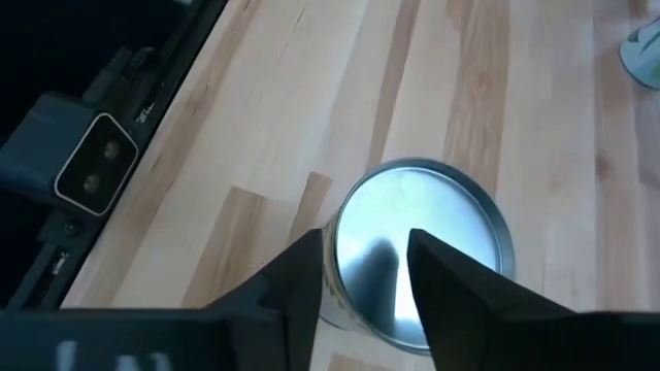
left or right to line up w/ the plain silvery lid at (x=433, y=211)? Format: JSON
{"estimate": "right"}
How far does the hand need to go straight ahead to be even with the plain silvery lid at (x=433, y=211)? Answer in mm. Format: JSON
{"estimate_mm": 11}
